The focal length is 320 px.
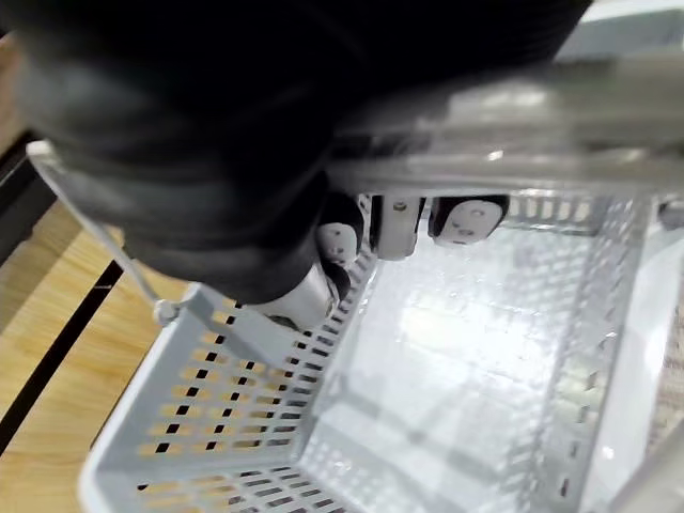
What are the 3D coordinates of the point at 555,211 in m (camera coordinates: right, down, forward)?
(0.207, -0.054, 0.302)

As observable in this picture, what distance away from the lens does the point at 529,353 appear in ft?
0.96

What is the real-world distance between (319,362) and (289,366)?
0.137ft

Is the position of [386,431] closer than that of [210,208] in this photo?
No

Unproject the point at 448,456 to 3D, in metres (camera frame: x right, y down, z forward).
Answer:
(0.103, 0.171, 0.290)

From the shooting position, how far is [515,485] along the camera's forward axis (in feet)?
0.89

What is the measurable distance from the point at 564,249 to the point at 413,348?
17.4 centimetres

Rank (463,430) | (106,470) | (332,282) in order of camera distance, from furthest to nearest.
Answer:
1. (463,430)
2. (106,470)
3. (332,282)

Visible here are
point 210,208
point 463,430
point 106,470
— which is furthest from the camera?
point 463,430

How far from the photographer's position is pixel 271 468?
309 mm

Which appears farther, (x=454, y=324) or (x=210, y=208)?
(x=454, y=324)

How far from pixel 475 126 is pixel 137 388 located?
0.27 metres

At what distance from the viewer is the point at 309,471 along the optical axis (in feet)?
1.11

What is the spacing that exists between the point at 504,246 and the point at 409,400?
0.18m

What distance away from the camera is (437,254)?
362mm

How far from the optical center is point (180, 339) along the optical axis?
24.4 centimetres

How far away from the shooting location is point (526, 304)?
309mm

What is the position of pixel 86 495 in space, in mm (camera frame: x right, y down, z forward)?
(-156, 143, 198)

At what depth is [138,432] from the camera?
230mm

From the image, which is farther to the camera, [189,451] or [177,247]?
[189,451]

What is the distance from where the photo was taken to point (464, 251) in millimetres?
350

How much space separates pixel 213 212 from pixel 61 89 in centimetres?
2.7

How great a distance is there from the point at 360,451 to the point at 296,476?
0.07 meters
